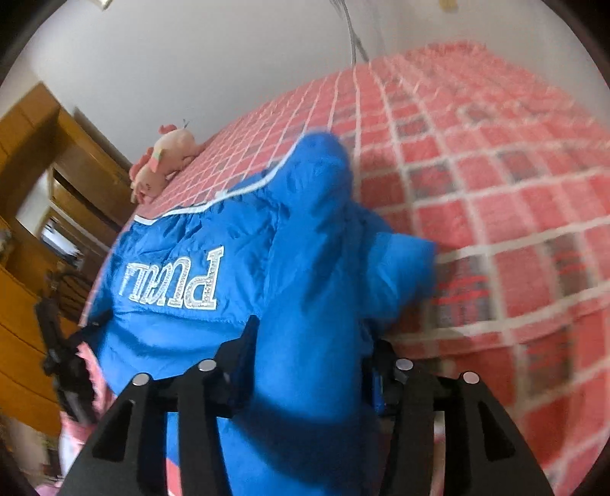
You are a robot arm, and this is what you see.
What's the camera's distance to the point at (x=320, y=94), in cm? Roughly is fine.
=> Estimated at 44cm.
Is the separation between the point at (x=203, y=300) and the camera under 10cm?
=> No.
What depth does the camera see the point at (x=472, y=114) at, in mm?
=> Its depth is about 182mm.
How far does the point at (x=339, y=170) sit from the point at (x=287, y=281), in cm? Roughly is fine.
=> It comes to 7cm.
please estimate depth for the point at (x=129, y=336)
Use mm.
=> 195mm or so.
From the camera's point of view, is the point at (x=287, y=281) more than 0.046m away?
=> Yes.
